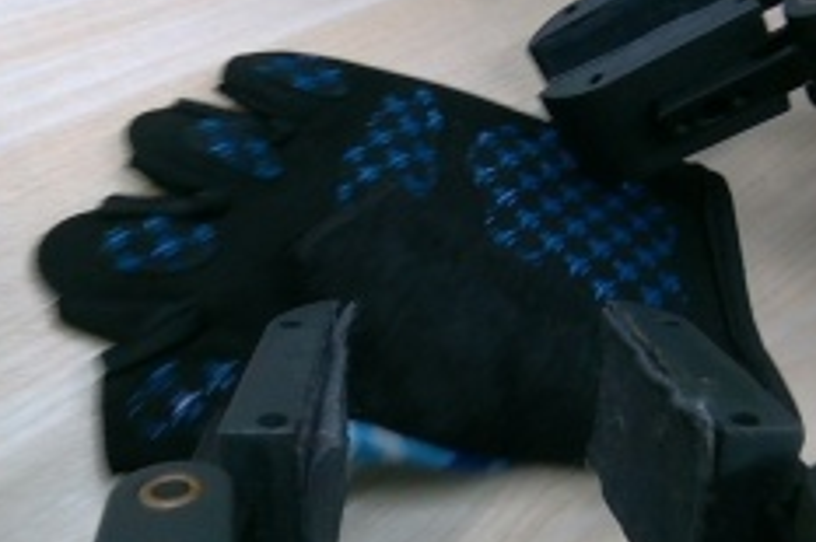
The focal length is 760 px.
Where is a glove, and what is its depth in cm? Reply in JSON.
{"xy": [372, 194], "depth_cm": 13.8}
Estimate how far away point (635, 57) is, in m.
0.139
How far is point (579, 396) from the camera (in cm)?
12.6
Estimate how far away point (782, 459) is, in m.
0.069
